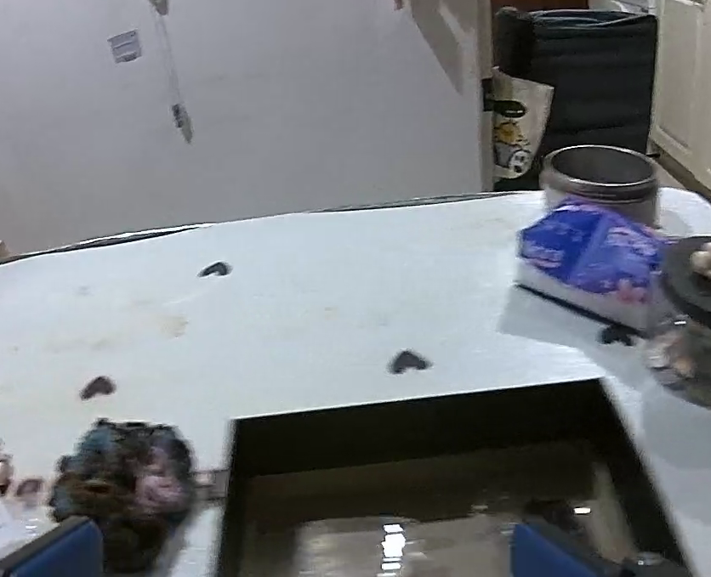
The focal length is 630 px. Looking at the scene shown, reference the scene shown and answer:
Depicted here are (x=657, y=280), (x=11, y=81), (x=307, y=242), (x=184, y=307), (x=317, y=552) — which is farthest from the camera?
(x=11, y=81)

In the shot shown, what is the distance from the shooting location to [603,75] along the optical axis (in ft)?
4.064

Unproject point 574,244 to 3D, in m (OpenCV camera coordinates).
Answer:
(0.169, -0.037, 0.471)

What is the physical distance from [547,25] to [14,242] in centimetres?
124.4

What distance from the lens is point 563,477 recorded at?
326 mm

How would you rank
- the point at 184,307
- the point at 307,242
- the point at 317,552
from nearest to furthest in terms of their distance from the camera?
1. the point at 317,552
2. the point at 184,307
3. the point at 307,242

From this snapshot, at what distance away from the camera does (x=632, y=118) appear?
1.305m

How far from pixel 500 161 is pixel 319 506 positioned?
1134mm

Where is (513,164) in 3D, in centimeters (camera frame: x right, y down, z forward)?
(34.2, -27.4, 133.3)

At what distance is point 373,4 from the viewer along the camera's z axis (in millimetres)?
1103

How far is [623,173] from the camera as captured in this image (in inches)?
22.34

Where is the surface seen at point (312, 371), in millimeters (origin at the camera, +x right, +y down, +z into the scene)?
(-31, 59, 450)

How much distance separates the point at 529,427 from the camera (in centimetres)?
32.7

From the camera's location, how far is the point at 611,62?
1.226 m

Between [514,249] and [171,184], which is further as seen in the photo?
[171,184]

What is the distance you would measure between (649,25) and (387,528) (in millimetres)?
1286

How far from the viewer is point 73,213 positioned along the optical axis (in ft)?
4.187

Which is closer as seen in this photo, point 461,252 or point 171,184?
point 461,252

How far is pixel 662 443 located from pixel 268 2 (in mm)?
1028

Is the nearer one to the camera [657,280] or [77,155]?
[657,280]

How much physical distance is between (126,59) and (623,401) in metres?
1.096

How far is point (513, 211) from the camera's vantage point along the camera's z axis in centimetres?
63.0

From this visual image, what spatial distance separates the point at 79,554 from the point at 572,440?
28.6 centimetres
